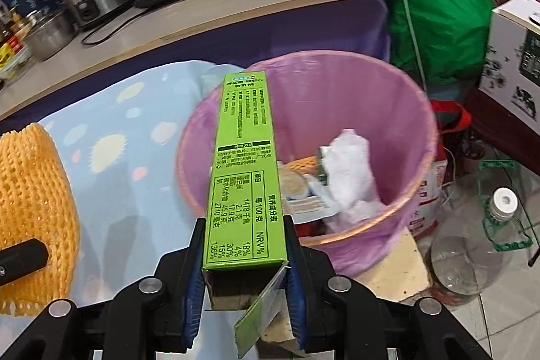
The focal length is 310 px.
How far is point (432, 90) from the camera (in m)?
0.643
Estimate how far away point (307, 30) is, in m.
0.592
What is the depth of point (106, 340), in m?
0.054
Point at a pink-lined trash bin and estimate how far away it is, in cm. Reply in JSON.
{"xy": [322, 94], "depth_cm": 36.4}
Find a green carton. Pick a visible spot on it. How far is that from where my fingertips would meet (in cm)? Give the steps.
Where the fingertips would meet: at (247, 237), depth ≈ 12.9 cm
Green carton: at (244, 256), depth ≈ 9.3 cm
Forward = object depth - fingertip depth = 9.3 - 12.9 = -3.6 cm
Right of the fingertips ≈ -0.1 cm
Down from the fingertips ≈ -0.4 cm
Total distance = sqrt(forward^2 + right^2 + down^2) = sqrt((-3.6)^2 + (-0.1)^2 + (-0.4)^2) = 3.6 cm
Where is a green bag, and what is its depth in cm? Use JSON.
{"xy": [451, 16], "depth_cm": 49.6}
